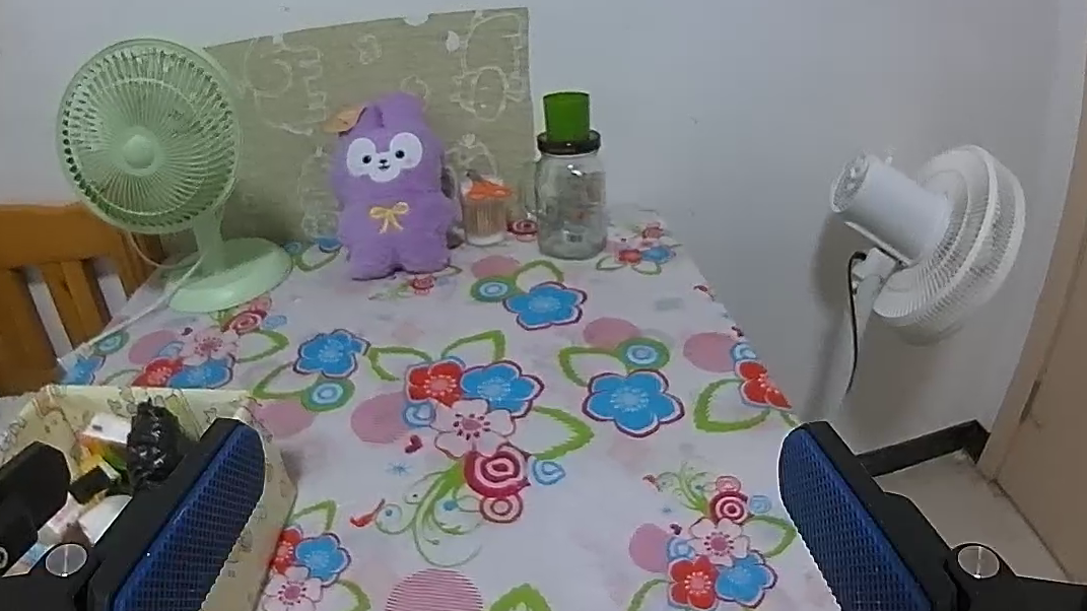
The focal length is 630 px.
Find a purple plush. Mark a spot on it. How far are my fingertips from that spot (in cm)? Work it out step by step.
Where the fingertips would meet: at (524, 420), depth ≈ 12.9 cm
Purple plush: at (398, 218), depth ≈ 69.5 cm
Forward = object depth − fingertip depth = 69.5 − 12.9 = 56.6 cm
Right of the fingertips ≈ -13.7 cm
Down from the fingertips ≈ -7.0 cm
Distance = √(forward² + right² + down²) = √(56.6² + (-13.7)² + (-7.0)²) = 58.7 cm
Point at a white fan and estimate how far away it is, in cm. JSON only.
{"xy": [944, 227], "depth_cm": 68.1}
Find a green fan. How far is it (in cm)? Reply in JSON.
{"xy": [149, 136], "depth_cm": 53.3}
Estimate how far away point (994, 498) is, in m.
1.05
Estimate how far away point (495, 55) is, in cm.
76.1
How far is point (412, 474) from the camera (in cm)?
42.7
